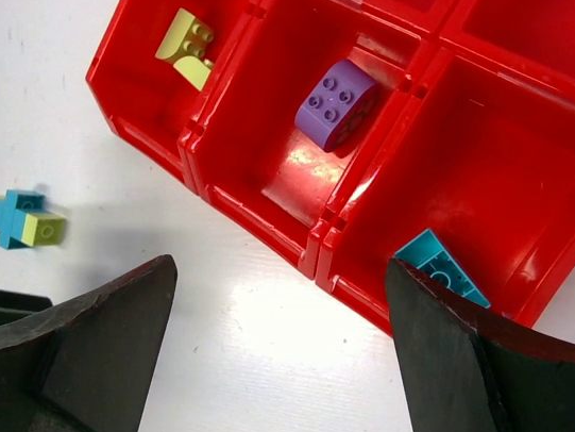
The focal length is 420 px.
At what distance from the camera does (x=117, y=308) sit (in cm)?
10.4

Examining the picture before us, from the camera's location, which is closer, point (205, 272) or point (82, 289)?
point (205, 272)

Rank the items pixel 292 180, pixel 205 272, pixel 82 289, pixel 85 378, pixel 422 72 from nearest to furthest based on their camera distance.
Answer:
pixel 85 378, pixel 422 72, pixel 292 180, pixel 205 272, pixel 82 289

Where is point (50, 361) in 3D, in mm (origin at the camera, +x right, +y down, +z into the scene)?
(-43, 26, 76)

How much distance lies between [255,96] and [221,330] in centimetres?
20.8

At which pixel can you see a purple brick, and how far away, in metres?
[337, 105], 0.293 metres

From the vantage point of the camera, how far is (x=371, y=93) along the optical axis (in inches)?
11.70

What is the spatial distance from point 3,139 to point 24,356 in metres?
0.542

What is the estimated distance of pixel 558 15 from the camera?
0.269 meters

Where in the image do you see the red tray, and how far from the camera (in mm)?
(248, 212), 320 mm

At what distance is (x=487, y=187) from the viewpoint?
28.9 centimetres

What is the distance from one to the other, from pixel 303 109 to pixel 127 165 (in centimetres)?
21.4

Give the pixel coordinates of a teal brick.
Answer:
(439, 270)

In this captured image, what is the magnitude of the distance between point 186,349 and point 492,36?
357 millimetres

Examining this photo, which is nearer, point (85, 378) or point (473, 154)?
point (85, 378)

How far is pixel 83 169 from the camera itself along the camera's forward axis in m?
0.450

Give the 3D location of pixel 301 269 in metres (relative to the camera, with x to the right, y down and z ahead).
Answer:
(0.010, 0.040, 0.310)

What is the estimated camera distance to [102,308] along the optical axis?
9.7 cm

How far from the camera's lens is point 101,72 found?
34.2cm

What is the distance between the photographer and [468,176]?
29.4 centimetres
